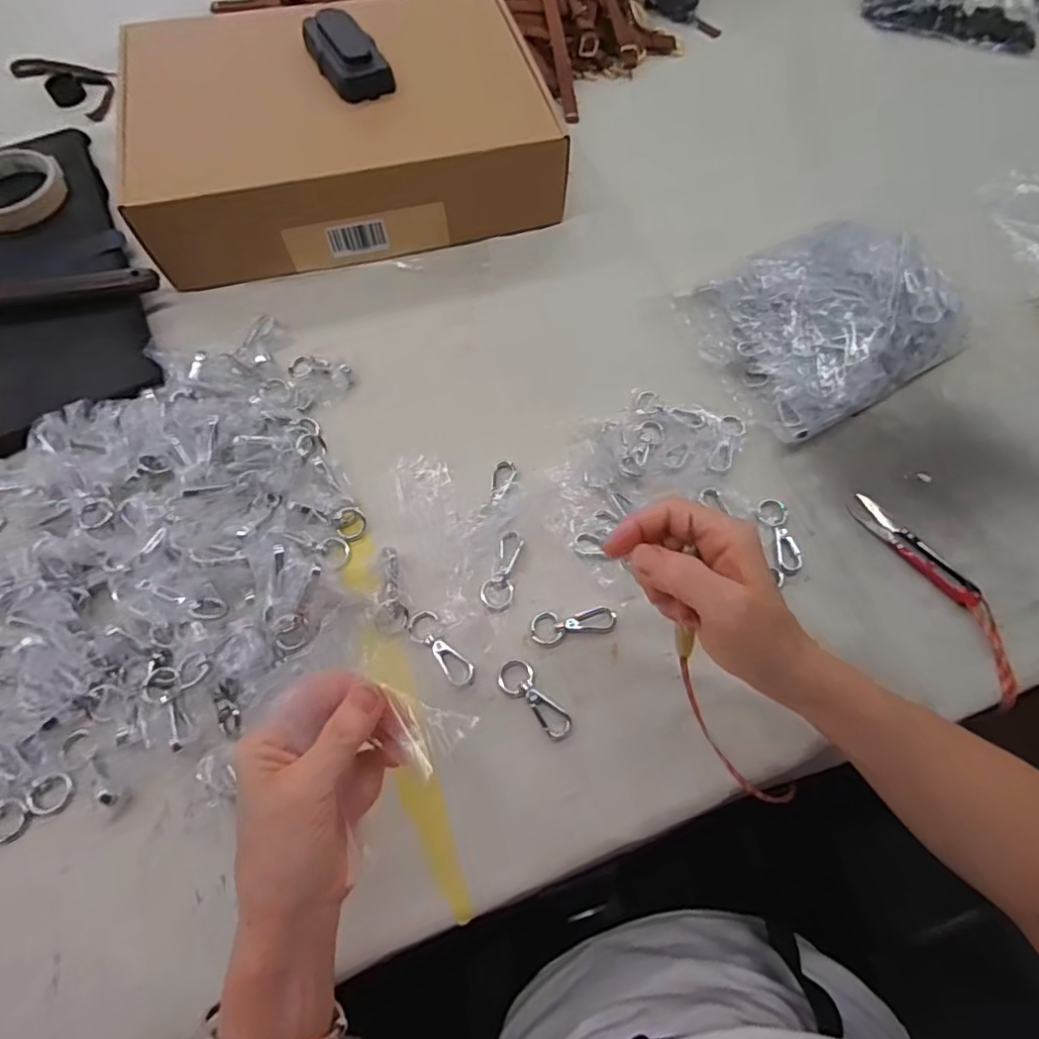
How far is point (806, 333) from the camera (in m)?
0.48
